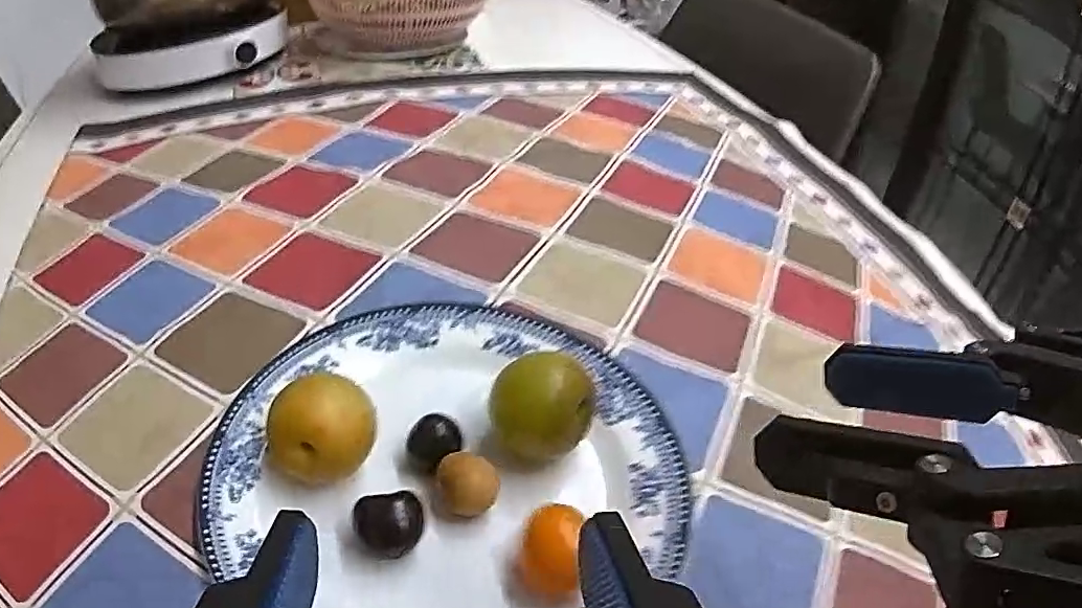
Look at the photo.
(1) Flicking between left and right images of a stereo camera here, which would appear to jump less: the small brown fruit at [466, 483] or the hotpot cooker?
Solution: The hotpot cooker.
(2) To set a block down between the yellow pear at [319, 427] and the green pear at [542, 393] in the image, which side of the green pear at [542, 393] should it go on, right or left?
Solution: Left.
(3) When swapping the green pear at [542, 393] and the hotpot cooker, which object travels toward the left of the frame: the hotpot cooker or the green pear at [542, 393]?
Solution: The green pear.
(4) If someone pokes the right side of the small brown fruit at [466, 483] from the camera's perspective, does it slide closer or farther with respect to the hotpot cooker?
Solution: Closer.
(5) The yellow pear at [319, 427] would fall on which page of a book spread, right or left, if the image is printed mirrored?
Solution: Right.
